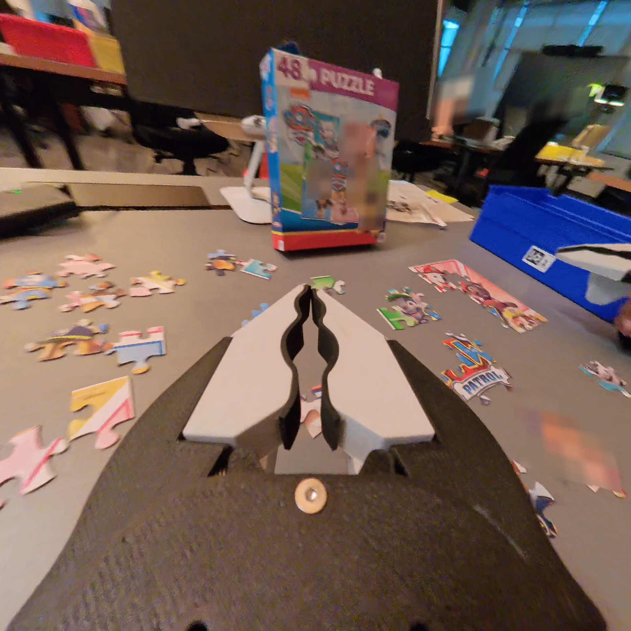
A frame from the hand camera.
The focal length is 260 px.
> From this vantage point, how far off is the blue bin @ (546, 232)?
It's about 43.4 centimeters away.
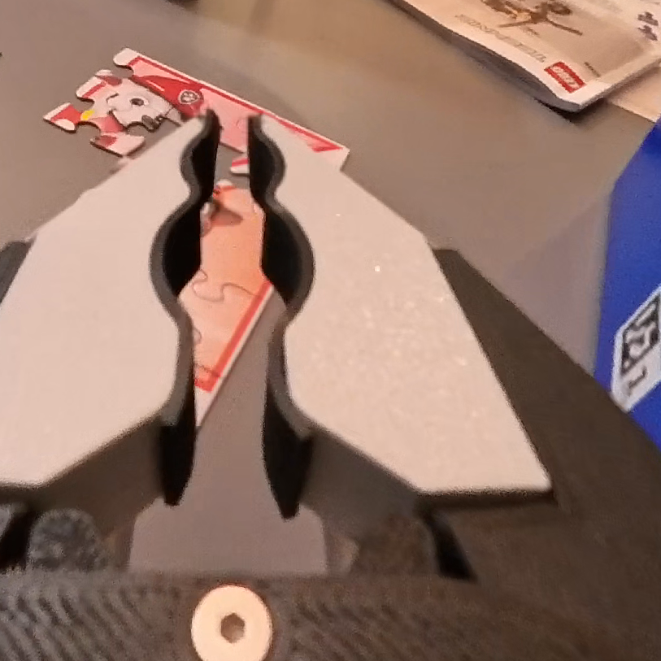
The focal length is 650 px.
> From this vantage point, how far off is the booklet @ (502, 13)?
It's about 39.6 centimeters away.
